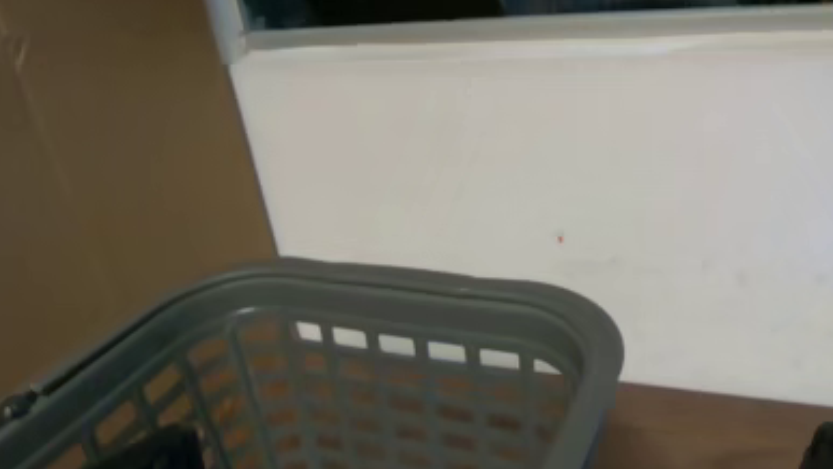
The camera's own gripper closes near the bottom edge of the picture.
**Question:** How far ahead of the fingertips is the grey basket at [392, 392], measured along the gripper's pointing direction? Roughly is fine.
**Answer:** About 276 mm.

**Question:** Before grasping the grey basket, does the gripper need to go left?
**Answer:** Yep.

